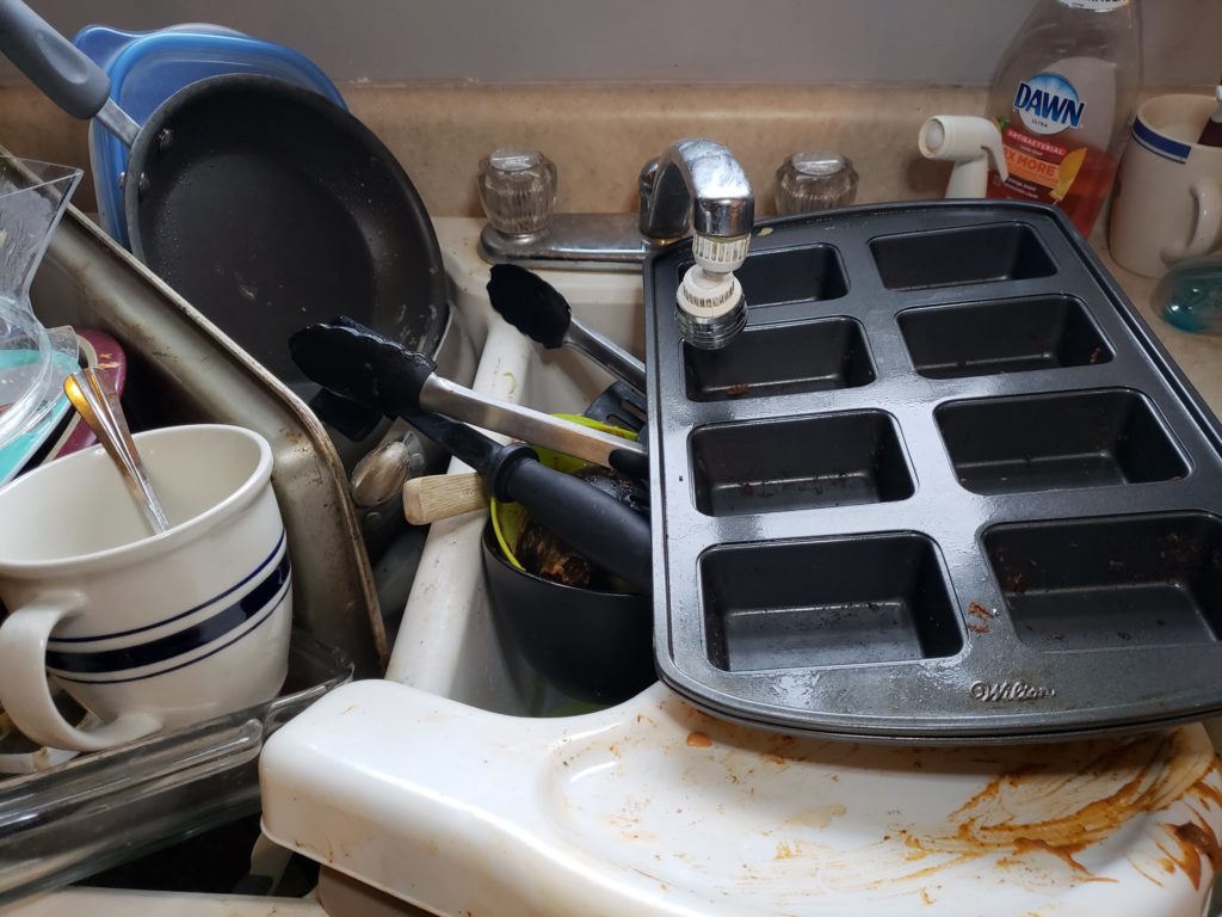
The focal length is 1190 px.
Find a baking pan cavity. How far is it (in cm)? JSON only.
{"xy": [827, 604], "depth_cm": 52.1}
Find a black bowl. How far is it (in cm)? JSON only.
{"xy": [574, 631], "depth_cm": 52.7}
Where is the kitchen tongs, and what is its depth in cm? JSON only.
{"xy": [494, 461], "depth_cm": 55.7}
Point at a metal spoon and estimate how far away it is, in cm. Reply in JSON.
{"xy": [115, 441], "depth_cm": 49.1}
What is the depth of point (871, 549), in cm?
49.8
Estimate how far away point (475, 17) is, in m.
0.762
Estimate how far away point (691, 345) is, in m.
0.606
